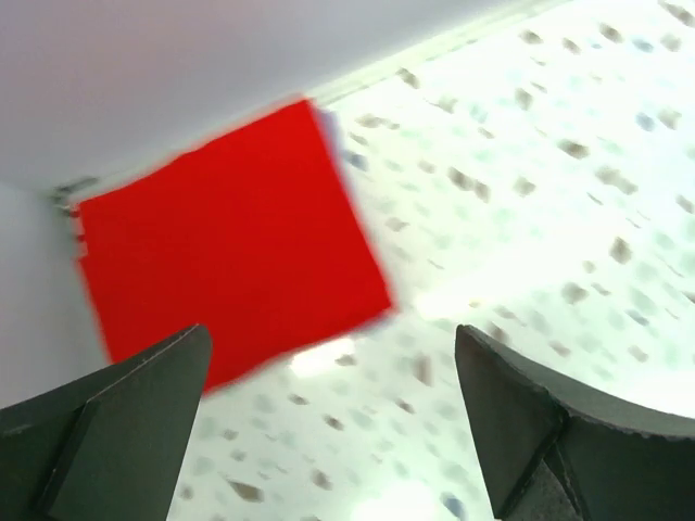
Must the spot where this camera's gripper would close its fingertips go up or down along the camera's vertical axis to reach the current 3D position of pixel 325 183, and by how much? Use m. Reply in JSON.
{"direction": "up", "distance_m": 0.098}

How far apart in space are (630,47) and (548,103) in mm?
100

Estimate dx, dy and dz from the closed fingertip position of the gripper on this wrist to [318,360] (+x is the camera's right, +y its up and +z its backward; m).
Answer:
(-0.025, -0.065, -0.245)

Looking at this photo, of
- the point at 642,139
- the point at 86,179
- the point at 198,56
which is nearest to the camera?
the point at 198,56

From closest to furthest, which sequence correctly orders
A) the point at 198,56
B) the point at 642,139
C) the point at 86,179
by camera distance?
the point at 198,56 → the point at 642,139 → the point at 86,179

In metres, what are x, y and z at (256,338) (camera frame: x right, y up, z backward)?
(-0.086, -0.065, -0.371)

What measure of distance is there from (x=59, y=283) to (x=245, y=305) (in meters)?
0.209

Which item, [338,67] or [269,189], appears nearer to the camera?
[269,189]

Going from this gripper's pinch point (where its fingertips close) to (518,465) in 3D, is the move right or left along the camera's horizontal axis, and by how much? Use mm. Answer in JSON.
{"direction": "right", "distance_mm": 45}

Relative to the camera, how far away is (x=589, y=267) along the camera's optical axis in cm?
38.3

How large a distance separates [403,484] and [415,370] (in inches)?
3.86

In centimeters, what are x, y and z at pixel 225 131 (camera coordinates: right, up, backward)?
(-12.5, 12.8, -40.8)

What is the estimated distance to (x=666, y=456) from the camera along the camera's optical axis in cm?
5.0

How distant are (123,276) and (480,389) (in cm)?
37.3

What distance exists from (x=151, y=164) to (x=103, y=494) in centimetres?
43.3

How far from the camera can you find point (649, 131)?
398mm

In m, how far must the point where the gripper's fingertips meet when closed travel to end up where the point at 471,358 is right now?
0.048

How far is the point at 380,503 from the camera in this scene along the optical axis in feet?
1.200

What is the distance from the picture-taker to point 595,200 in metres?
0.393

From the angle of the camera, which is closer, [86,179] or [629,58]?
[629,58]

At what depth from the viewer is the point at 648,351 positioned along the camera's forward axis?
0.365 m

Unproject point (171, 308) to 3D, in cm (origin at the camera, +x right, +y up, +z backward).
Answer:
(-16.6, -4.1, -38.2)

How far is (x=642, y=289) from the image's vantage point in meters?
0.374

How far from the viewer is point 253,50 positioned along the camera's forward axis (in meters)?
0.377

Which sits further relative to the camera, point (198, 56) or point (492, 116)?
point (492, 116)

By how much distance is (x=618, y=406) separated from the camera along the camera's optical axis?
0.259 ft

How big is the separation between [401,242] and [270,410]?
198mm
